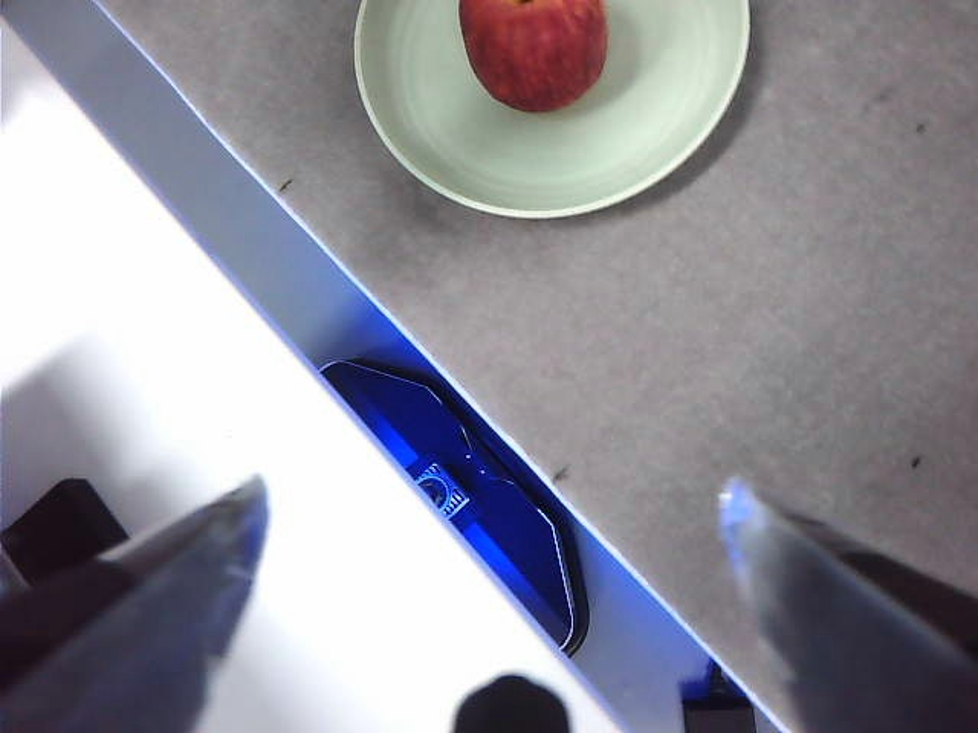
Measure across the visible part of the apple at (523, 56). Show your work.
True size ≈ 6.4 cm
Endpoints: (468, 56), (605, 56)
Size in pixels = 605 − 468 = 137 px
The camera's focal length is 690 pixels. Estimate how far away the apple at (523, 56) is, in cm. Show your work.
Depth = focal length × true size / size in pixels = 690 × 6.4 / 137 = 32.2 cm
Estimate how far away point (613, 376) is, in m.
0.345
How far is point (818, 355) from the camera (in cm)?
33.3
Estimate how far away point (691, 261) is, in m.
0.349
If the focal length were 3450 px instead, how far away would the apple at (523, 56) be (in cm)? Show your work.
Depth = focal length × true size / size in pixels = 3450 × 6.4 / 137 = 161.2 cm
